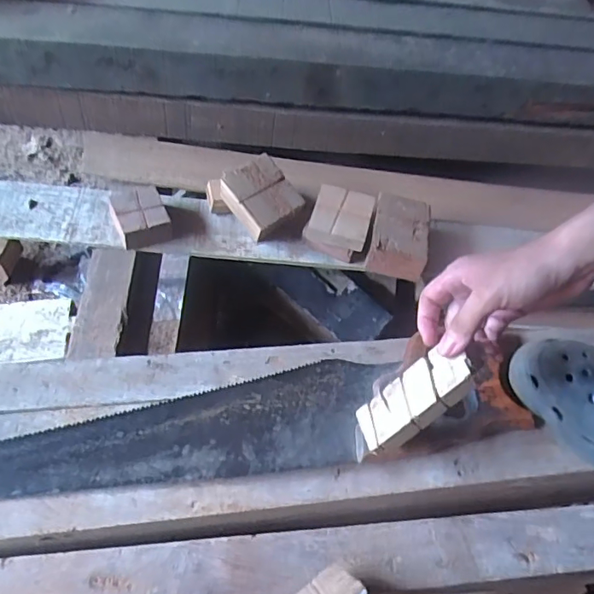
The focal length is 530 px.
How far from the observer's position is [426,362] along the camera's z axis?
1.367ft

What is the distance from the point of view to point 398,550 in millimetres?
431

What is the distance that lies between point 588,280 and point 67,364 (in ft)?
1.476

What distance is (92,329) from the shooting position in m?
0.684

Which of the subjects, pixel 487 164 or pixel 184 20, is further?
pixel 487 164

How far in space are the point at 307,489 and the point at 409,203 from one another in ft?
1.680

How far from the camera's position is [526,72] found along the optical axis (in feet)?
3.029

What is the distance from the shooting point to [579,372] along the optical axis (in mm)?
479

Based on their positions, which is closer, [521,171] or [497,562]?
[497,562]

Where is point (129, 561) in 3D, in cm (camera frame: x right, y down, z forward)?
(-13.0, 20.5, 40.8)

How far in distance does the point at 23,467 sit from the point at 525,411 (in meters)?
0.441

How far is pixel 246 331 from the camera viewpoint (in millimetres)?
909

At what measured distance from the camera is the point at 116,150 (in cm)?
90.5

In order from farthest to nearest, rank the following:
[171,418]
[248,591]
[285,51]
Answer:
[285,51], [171,418], [248,591]

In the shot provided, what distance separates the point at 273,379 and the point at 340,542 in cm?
15.5

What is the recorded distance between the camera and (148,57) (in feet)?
2.717

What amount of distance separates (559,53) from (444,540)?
92.7cm

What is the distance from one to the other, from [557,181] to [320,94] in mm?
494

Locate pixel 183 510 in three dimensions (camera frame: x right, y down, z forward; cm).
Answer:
(-9.3, 17.5, 43.3)

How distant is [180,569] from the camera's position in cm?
40.6

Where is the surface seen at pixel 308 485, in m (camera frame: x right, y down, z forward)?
(0.010, 0.162, 0.453)

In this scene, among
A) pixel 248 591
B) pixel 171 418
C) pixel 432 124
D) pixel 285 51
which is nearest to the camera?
pixel 248 591
